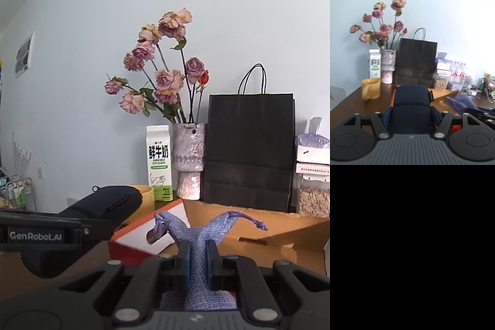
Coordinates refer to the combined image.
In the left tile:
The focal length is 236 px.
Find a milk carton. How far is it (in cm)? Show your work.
Location: (160, 162)
Edge pixels: (157, 125), (161, 201)
Span in pixels = sqrt((161 - 157)**2 + (201 - 125)**2) = 76 px
True span ~ 23.5 cm
Distance = focal length * true span / span in pixels = 236 * 23.5 / 76 = 73.0 cm
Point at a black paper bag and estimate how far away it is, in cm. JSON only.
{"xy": [250, 152], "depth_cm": 62.4}
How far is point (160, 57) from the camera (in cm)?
77.9
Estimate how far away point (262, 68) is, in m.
0.612
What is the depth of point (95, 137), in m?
1.053
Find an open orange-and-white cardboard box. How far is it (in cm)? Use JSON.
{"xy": [307, 240], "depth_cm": 41.0}
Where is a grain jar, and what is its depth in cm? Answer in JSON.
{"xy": [314, 196], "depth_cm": 55.2}
